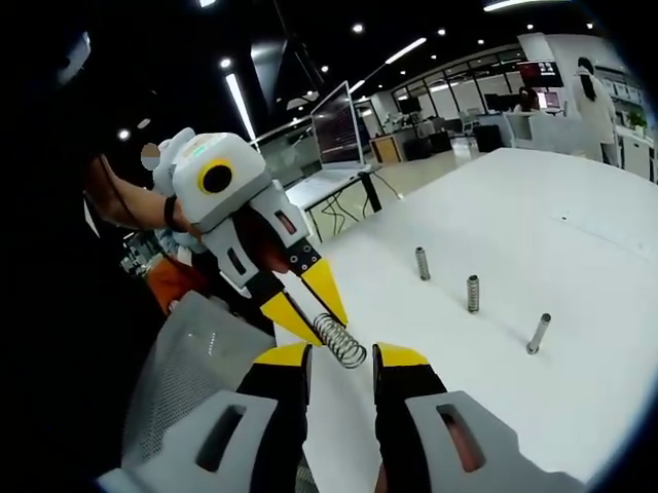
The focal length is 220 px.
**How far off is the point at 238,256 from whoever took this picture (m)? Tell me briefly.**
Roughly 0.154 metres from the viewpoint.

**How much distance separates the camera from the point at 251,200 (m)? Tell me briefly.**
Its depth is about 0.168 metres.

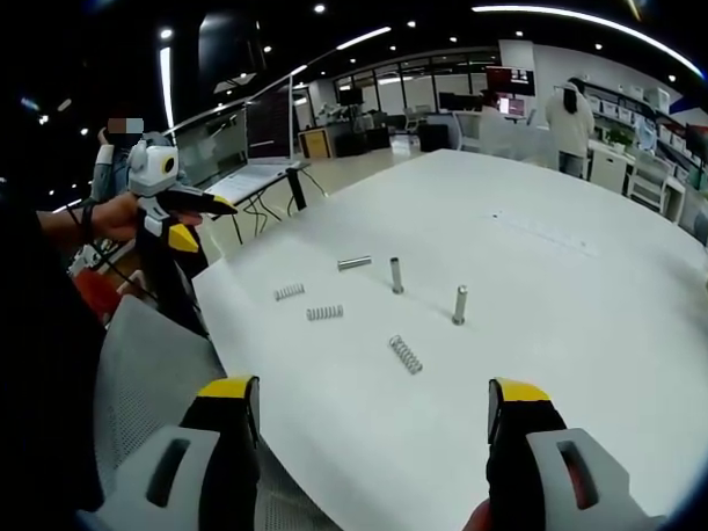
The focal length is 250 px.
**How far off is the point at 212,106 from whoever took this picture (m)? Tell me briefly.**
Roughly 4.442 metres from the viewpoint.

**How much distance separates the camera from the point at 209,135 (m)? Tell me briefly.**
Its depth is about 4.723 metres.

